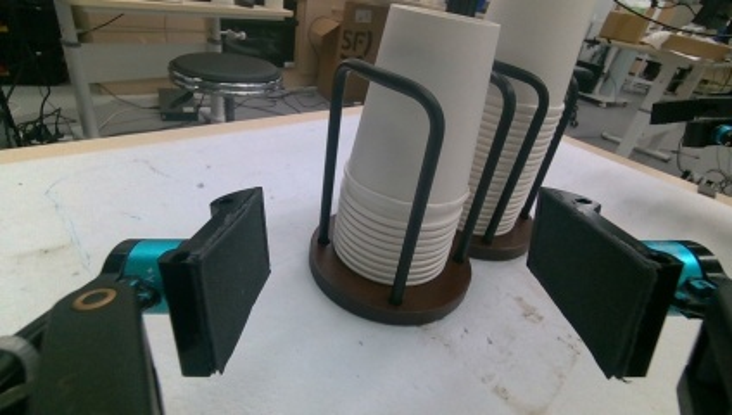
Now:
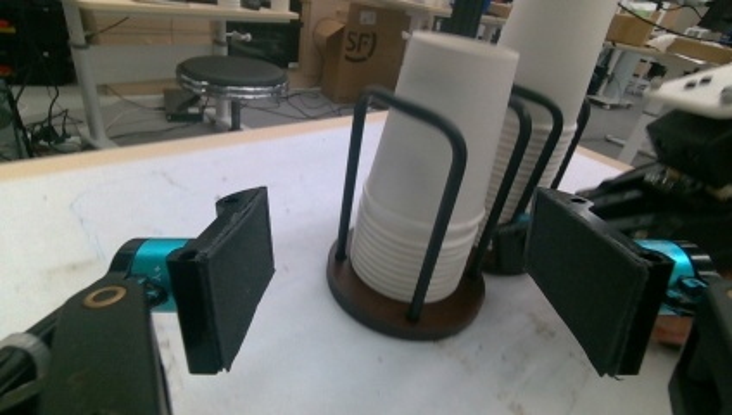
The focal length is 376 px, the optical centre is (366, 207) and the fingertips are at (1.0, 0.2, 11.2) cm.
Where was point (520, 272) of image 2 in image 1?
[508, 258]
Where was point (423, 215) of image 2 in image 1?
[404, 194]
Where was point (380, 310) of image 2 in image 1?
[363, 294]
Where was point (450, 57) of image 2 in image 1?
[428, 25]
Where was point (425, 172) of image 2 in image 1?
[405, 147]
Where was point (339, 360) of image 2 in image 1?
[319, 344]
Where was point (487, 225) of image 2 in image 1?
[472, 209]
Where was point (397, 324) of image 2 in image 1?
[380, 307]
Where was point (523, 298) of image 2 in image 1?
[511, 282]
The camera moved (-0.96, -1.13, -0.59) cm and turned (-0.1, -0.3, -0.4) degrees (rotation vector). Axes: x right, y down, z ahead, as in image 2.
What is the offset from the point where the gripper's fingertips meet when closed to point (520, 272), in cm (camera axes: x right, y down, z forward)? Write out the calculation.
Match in image 1: (508, 258)
Lens distortion: small
With the camera's turn undone = (508, 258) rotated by (0.1, 0.3, 0.4) degrees = (510, 258)
Shift in y = 258 - 272 = -14 px
Pixels from centre = 258 - 207 = 51 px
Depth = (focal length * move down - pixels from centre * move ahead) / shift = (376 * (-1.13) - 51 * (-0.59)) / (-14) = (-424.88 - (-30.09)) / (-14) = -394.79 / (-14) = 28.2 cm
Right of the camera = (x - centre x) * depth / focal length = (520 - 366) * 28.2 / 376 = 11.6 cm
Down from the camera = (y - centre y) * depth / focal length = (272 - 207) * 28.2 / 376 = 4.9 cm
Offset = (right, down, depth) - fingertips = (11.6, 4.9, 28.2) - (1.0, 0.2, 11.2) = (10.6, 4.7, 17.0) cm
Between the fingers? no
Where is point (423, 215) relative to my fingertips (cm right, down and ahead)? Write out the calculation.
Match in image 1: (404, 194)
Lens distortion: small
With the camera's turn undone = (404, 194) rotated by (0.1, 0.3, 0.4) degrees = (406, 194)
Shift in y = 194 - 215 = -21 px
Pixels from centre = 194 - 207 = -13 px
Depth = (focal length * move down - pixels from centre * move ahead) / shift = (376 * (-1.13) - (-13) * (-0.59)) / (-21) = (-424.88 - 7.67) / (-21) = -432.55 / (-21) = 20.6 cm
Right of the camera = (x - centre x) * depth / focal length = (423 - 366) * 20.6 / 376 = 3.1 cm
Down from the camera = (y - centre y) * depth / focal length = (215 - 207) * 20.6 / 376 = 0.4 cm
Offset = (right, down, depth) - fingertips = (3.1, 0.4, 20.6) - (1.0, 0.2, 11.2) = (2.1, 0.2, 9.4) cm
Between the fingers? no
